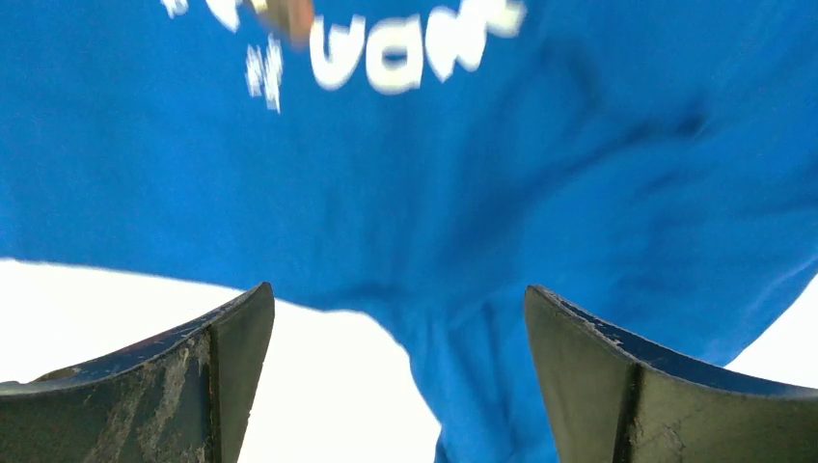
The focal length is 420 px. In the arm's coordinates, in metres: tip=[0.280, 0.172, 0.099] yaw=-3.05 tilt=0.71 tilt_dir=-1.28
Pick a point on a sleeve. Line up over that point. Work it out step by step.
Sleeve: pixel (483, 386)
Where the gripper would land: (425, 244)
Error right in the picture: about 0.035 m
Error up in the picture: about -0.085 m
Picture right, in the arm's axes = (cos(yaw), sin(yaw)) = (cos(-3.05), sin(-3.05)) = (-0.996, -0.091)
Picture up, in the arm's axes = (-sin(yaw), cos(yaw)) = (0.091, -0.996)
Move = error right * picture right + error up * picture up = 0.035 * (-0.996, -0.091) + (-0.085) * (0.091, -0.996) = (-0.043, 0.081) m
New position = tip + move = (0.280, 0.172) + (-0.043, 0.081) = (0.237, 0.253) m
Distance to move = sqrt((-0.043)^2 + 0.081^2) = 0.092 m
Already lined up (within 0.02 m)? 0.092 >= 0.02, so no
